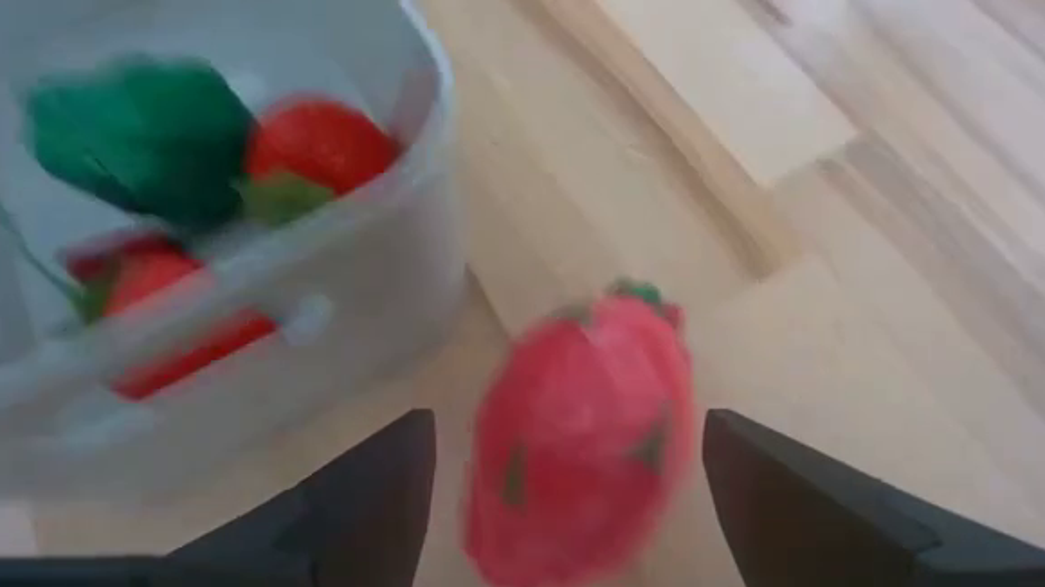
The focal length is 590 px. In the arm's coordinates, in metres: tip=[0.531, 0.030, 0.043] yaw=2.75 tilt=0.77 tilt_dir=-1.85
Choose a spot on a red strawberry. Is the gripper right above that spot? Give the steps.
Red strawberry: at (579, 454)
Where the gripper would land: (581, 426)
Error right in the image ≈ 0.000 m
Error up in the image ≈ -0.005 m
Image right, in the arm's axes = (cos(yaw), sin(yaw)) = (cos(2.75), sin(2.75)) = (-0.924, 0.382)
Image up, in the arm's axes = (-sin(yaw), cos(yaw)) = (-0.382, -0.924)
Move = error right × image right + error up × image up = 0.000 × (-0.924, 0.382) + (-0.005) × (-0.382, -0.924) = (0.002, 0.005) m
Target = tip + move = (0.531, 0.030) + (0.002, 0.005) = (0.533, 0.035) m
Distance to move = √(0.002² + 0.005²) = 0.005 m
Lined up (within 0.02 m)? 0.005 < 0.02, so yes
